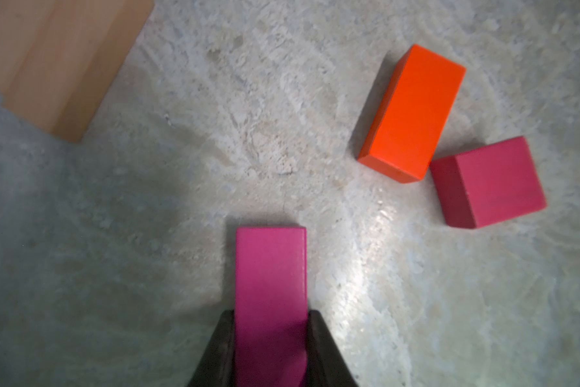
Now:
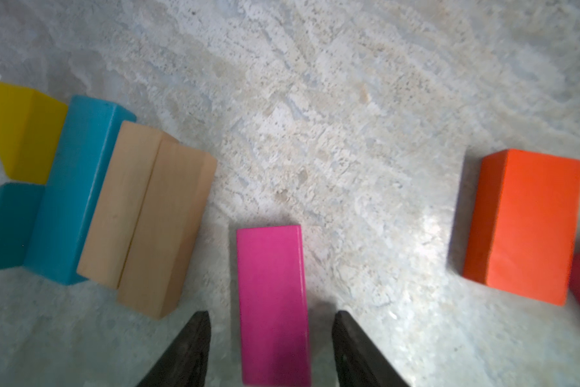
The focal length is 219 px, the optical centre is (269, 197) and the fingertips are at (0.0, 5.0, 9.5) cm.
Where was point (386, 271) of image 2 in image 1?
[294, 144]
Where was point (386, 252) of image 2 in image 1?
[298, 127]
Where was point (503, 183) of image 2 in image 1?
[401, 75]
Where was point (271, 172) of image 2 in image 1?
[208, 30]
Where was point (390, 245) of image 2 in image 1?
[303, 122]
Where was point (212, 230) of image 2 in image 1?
[134, 73]
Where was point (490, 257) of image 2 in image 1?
[377, 132]
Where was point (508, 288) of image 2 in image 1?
[385, 159]
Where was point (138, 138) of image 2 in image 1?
out of view
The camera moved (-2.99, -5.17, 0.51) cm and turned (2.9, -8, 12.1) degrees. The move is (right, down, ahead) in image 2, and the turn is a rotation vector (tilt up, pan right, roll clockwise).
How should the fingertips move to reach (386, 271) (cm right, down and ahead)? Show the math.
Same point in image 1: (294, 144)
Lens distortion: small
With the camera's turn undone = (294, 144) rotated by (-2.9, 8, -12.1) degrees = (314, 147)
Parallax in y = 147 - 271 = -124 px
Pixels from centre = 147 - 197 = -50 px
Depth = (focal length * move down - pixels from centre * move ahead) / parallax = (219 * (-5.17) - (-50) * 0.51) / (-124) = (-1132.23 - (-25.5)) / (-124) = -1106.73 / (-124) = 8.9 cm
Right of the camera ≈ 4.8 cm
Down from the camera ≈ 2.8 cm
From the fingertips = (right, down, depth) - fingertips = (4.8, 2.8, 8.9) - (0.0, 5.0, 9.5) = (4.8, -2.2, -0.6) cm
Would the fingertips close on that exact spot? no
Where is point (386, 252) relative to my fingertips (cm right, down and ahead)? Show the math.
Same point in image 1: (298, 127)
Lens distortion: small
With the camera's turn undone = (298, 127) rotated by (-2.9, 8, -12.1) degrees = (314, 130)
Parallax in y = 130 - 252 = -122 px
Pixels from centre = 130 - 197 = -67 px
Depth = (focal length * move down - pixels from centre * move ahead) / parallax = (219 * (-5.17) - (-67) * 0.51) / (-122) = (-1132.23 - (-34.17)) / (-122) = -1098.06 / (-122) = 9.0 cm
Right of the camera ≈ 4.8 cm
Down from the camera ≈ 2.1 cm
From the fingertips = (right, down, depth) - fingertips = (4.8, 2.1, 9.0) - (0.0, 5.0, 9.5) = (4.8, -2.9, -0.5) cm
Would the fingertips close on that exact spot? no
